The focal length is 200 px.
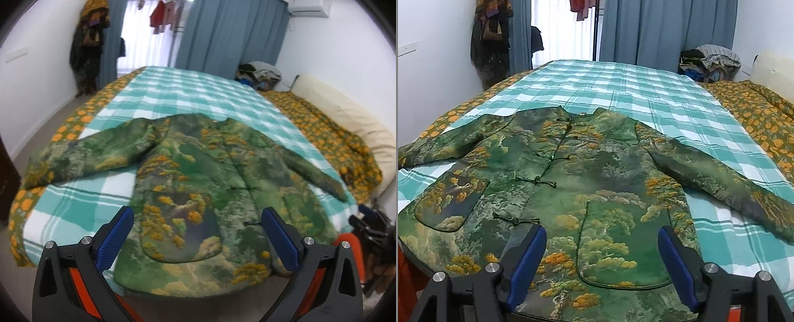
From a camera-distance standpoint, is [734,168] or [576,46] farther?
[576,46]

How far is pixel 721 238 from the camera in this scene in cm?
30.2

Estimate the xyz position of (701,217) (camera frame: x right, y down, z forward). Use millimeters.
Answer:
(209, 109, 346)

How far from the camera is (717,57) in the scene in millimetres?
1890

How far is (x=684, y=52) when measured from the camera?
2079 mm

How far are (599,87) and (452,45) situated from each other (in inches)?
76.80

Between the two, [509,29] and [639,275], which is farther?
[509,29]

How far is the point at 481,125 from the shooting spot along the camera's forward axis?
1.875 ft

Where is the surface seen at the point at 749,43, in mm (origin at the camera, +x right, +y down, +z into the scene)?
(1768, -1420, 1536)

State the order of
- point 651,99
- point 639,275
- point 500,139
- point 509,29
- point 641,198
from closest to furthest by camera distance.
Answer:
point 639,275, point 641,198, point 500,139, point 651,99, point 509,29

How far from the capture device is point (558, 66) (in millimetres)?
1430

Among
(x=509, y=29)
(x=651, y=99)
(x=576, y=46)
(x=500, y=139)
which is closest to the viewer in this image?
(x=500, y=139)

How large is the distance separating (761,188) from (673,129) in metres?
0.38

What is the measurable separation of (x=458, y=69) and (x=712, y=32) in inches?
126.44

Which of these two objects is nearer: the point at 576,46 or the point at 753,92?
the point at 753,92

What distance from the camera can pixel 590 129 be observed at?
585 mm

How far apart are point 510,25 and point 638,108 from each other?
2.38 meters

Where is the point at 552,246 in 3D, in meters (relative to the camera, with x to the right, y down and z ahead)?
(-0.065, 0.123, 0.268)

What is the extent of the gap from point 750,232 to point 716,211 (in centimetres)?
9.6

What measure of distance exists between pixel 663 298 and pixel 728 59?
2.67m

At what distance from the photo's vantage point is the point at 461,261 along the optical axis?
0.23m

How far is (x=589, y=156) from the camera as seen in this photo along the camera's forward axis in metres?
0.46

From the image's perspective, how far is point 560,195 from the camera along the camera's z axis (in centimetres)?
35.6
